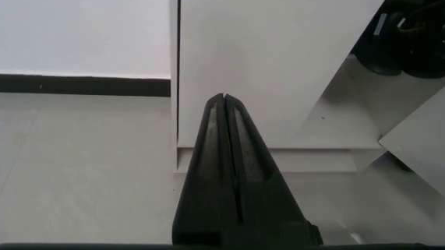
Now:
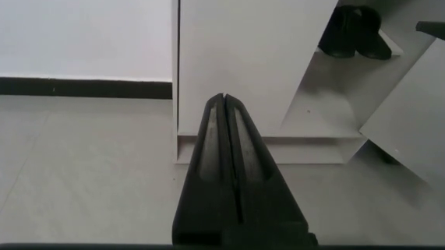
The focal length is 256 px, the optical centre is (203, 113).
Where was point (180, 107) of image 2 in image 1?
[180, 120]
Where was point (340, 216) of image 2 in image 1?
[353, 233]
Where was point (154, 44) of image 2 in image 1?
[152, 38]
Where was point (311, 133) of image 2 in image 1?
[326, 144]
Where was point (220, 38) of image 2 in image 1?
[230, 47]
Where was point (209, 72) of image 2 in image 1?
[215, 84]
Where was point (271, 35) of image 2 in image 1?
[293, 44]
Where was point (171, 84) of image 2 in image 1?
[169, 83]
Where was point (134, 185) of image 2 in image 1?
[130, 197]
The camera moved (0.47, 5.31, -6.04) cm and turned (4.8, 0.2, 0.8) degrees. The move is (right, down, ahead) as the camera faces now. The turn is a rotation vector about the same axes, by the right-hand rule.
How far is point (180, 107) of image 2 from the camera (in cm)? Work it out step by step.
Match in image 1: (180, 120)
Lens distortion: small
Corrected for the turn = (180, 120) rotated by (-4.8, -0.2, -0.8) degrees = (179, 142)
Shift in y = 142 - 107 = 35 px
Pixels from centre = 142 - 113 = 29 px
Depth = (focal length × move down - pixels from centre × move ahead) / shift = (256 × 5.31 - 29 × (-6.04)) / 35 = (1359.36 - (-175.16)) / 35 = 1534.52 / 35 = 43.8 cm
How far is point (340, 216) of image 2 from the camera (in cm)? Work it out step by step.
Match in image 1: (353, 233)
Lens distortion: small
Corrected for the turn = (353, 233) rotated by (-4.8, -0.2, -0.8) degrees = (360, 258)
Shift in y = 258 - 216 = 42 px
Pixels from centre = 258 - 113 = 145 px
Depth = (focal length × move down - pixels from centre × move ahead) / shift = (256 × 5.31 - 145 × (-6.04)) / 42 = (1359.36 - (-875.8)) / 42 = 2235.16 / 42 = 53.2 cm
